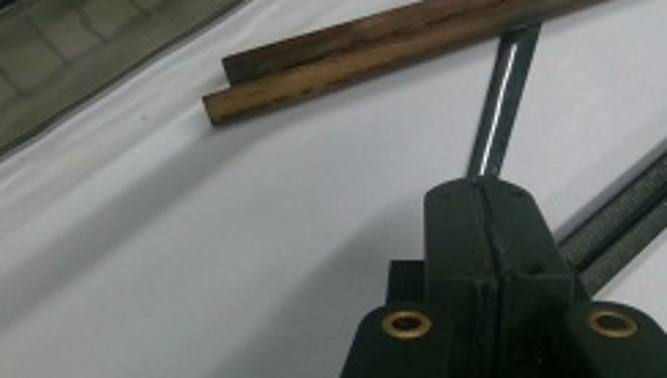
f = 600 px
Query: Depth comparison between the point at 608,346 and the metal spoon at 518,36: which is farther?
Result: the metal spoon at 518,36
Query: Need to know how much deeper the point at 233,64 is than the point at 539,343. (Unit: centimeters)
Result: 6.1 centimeters
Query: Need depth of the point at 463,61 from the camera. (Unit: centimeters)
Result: 14.1 centimeters
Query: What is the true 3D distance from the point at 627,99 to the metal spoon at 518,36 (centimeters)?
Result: 3.1 centimeters
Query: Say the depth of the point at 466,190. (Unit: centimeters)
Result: 9.8 centimeters
